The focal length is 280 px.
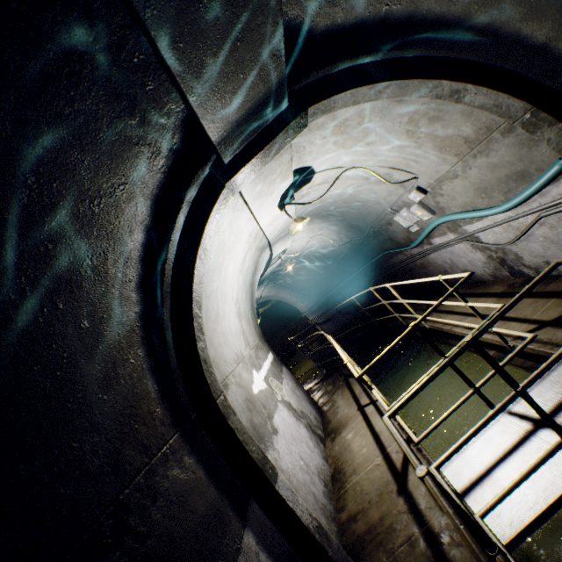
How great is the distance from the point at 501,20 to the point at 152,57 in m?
2.65

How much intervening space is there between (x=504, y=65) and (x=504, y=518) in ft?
12.6

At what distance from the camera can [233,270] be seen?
4.91 metres

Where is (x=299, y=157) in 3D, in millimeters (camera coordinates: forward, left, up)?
(4004, -257, 1758)

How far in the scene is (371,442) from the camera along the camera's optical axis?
14.1 feet

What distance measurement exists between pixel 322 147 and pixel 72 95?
329 cm

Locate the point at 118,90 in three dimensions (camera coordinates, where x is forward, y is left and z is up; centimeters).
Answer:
(147, 85, 100)

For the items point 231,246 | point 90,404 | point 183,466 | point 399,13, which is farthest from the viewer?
point 231,246

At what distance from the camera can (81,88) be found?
130 cm

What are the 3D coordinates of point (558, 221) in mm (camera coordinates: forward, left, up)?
(3543, -3493, 747)

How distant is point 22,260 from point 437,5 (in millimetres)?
3223

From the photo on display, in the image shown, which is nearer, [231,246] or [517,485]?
[517,485]

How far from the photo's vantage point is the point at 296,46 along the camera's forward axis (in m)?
2.22

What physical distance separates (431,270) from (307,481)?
5.92 metres

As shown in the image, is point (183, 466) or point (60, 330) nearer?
point (60, 330)

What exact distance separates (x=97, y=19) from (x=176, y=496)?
2.62 meters

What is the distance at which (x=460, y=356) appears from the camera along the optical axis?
5.95 metres

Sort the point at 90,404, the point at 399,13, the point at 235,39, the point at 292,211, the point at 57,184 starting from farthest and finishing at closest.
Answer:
1. the point at 292,211
2. the point at 399,13
3. the point at 235,39
4. the point at 90,404
5. the point at 57,184

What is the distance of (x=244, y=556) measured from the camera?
1987 mm

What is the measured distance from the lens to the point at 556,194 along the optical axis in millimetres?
3293

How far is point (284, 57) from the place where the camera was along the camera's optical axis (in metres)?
2.10

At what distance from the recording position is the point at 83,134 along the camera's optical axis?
55.1 inches

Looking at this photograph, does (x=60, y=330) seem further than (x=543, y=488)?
No
